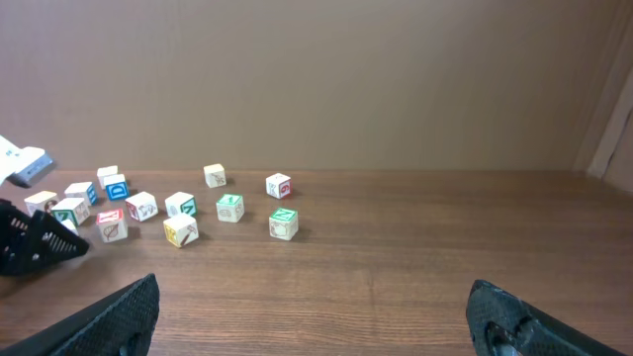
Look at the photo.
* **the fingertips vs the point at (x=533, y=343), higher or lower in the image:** higher
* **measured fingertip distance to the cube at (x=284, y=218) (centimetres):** 33.3
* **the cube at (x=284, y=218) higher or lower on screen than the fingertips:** higher
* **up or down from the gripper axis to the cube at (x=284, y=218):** down
